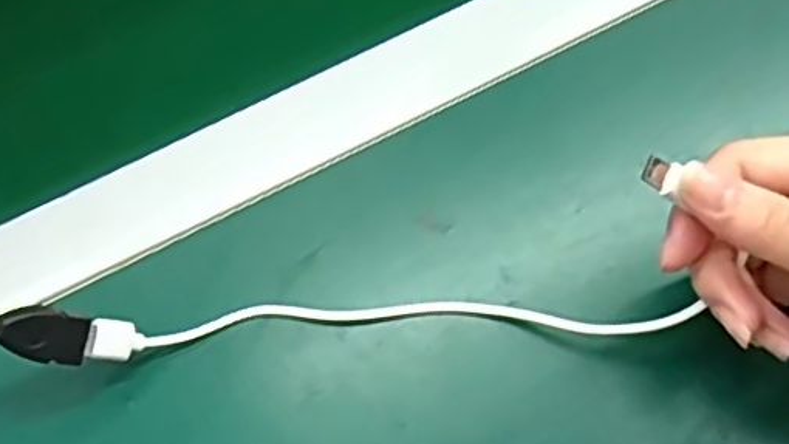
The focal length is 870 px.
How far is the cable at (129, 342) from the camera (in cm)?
29.2
